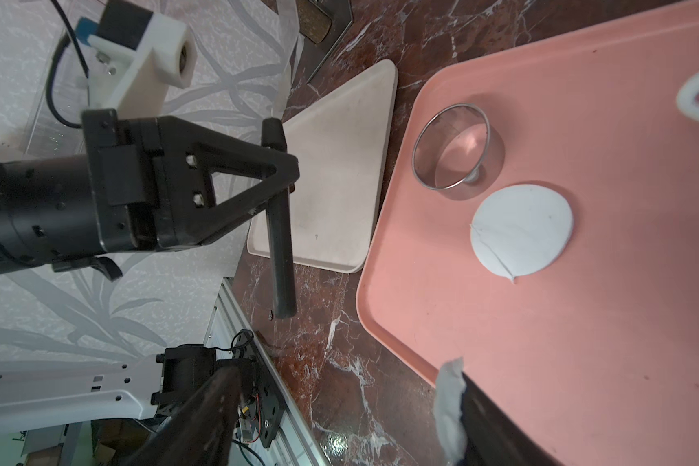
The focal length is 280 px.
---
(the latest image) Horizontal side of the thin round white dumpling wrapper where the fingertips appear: left
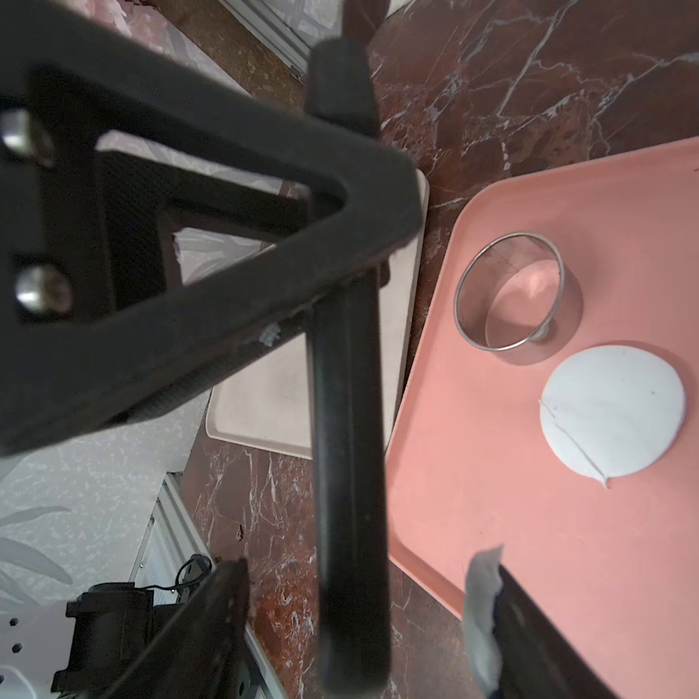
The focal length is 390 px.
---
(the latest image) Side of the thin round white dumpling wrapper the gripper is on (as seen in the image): left
